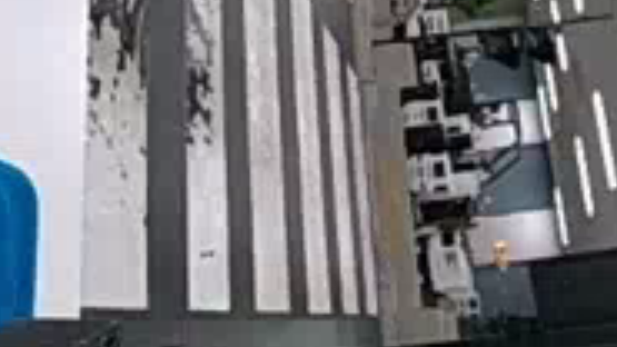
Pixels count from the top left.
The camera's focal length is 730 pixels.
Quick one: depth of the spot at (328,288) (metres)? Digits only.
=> 4.862
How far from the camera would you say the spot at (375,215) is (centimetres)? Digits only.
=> 713.8
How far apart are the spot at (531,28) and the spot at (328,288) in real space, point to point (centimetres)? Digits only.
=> 348.6
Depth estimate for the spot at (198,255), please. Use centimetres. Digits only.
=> 282.0
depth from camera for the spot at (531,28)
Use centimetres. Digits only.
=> 672.7
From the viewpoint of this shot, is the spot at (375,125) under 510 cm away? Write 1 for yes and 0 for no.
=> 0
